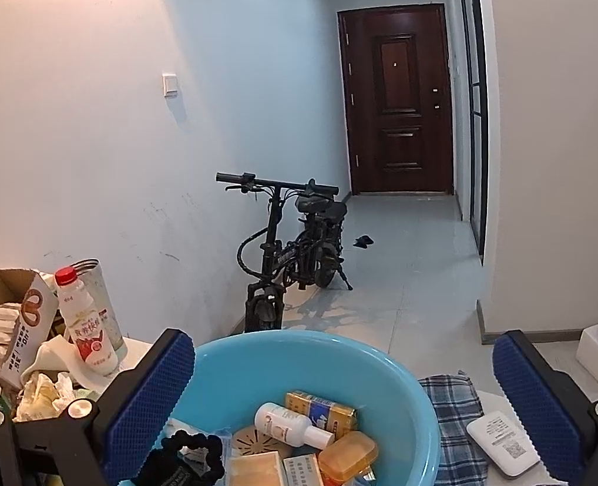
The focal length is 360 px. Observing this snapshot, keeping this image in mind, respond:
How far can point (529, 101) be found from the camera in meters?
1.053

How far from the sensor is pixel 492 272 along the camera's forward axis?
1.368 meters

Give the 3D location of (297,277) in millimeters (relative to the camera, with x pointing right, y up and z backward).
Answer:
(-9, -181, -1880)

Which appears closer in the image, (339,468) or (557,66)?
(339,468)

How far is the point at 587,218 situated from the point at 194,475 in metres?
1.534

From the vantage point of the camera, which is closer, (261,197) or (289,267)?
(289,267)

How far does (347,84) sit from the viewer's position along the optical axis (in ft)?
12.113

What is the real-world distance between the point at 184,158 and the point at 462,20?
2524 mm

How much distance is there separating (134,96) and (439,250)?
2.252m

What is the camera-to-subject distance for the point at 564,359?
48.52 inches

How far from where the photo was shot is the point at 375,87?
360.4 centimetres

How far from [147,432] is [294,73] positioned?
2.708 meters

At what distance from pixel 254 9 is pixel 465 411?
219.9 centimetres

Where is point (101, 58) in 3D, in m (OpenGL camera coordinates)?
(-0.676, 0.588, -0.948)

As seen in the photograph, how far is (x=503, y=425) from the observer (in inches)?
13.21

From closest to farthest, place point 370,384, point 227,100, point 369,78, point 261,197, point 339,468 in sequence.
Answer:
point 339,468 → point 370,384 → point 227,100 → point 261,197 → point 369,78

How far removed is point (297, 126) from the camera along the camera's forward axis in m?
2.559

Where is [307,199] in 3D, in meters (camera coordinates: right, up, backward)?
(0.041, 0.215, -1.784)

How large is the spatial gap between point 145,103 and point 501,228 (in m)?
1.460

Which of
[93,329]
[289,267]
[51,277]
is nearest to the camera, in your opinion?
[93,329]

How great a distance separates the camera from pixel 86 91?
3.028 ft

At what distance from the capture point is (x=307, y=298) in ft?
7.106

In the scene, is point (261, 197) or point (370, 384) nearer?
point (370, 384)
